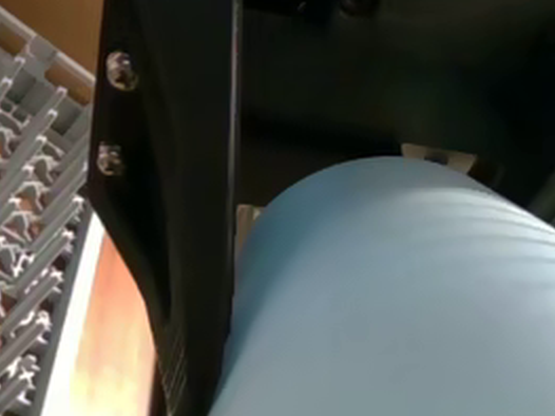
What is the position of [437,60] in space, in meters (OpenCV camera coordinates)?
(0.032, -0.030, 0.144)

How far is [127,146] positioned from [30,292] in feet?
1.661

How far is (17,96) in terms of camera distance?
74.6cm

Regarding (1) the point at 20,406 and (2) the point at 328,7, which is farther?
(1) the point at 20,406

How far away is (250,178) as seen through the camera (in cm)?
16.0

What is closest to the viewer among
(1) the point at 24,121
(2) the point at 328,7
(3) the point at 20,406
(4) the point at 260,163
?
(2) the point at 328,7

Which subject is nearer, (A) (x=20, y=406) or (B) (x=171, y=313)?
(B) (x=171, y=313)

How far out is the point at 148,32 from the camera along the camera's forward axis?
4.06 inches

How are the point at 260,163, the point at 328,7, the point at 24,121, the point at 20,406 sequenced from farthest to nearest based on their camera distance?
the point at 24,121 → the point at 20,406 → the point at 260,163 → the point at 328,7

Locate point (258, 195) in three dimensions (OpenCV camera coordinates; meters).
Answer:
(-0.005, -0.003, 0.162)

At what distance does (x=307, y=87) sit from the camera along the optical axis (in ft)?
0.487

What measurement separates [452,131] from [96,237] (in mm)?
577

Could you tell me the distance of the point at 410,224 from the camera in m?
0.096

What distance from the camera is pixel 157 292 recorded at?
0.107 m

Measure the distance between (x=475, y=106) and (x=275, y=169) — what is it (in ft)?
0.149

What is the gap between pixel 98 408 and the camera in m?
0.592

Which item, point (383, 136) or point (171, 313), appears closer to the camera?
point (171, 313)

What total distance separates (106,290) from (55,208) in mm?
102

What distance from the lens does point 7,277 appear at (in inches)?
23.37

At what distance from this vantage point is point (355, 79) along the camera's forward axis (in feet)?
0.483

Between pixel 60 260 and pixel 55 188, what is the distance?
0.281 ft

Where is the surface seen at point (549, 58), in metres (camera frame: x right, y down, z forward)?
(0.054, -0.030, 0.145)

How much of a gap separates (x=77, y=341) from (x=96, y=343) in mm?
57
